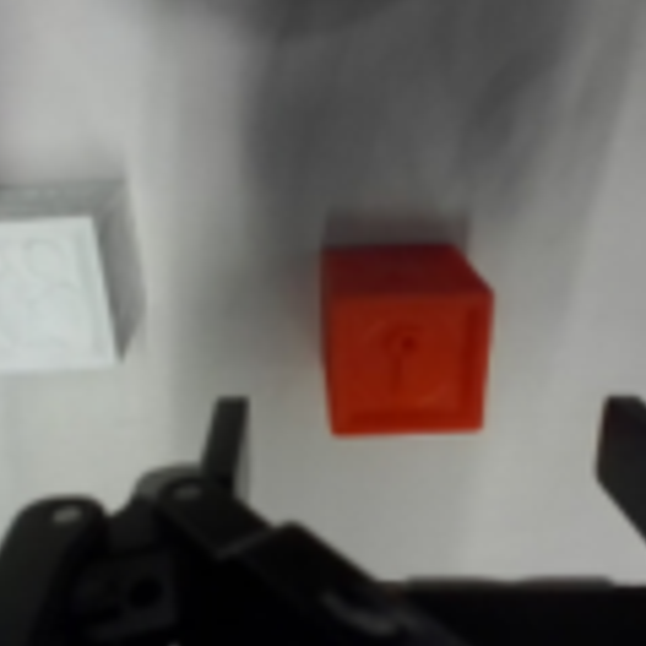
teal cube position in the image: Not in view.
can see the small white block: 1.
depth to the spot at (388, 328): 22.6 centimetres.
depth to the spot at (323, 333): 26.6 centimetres.
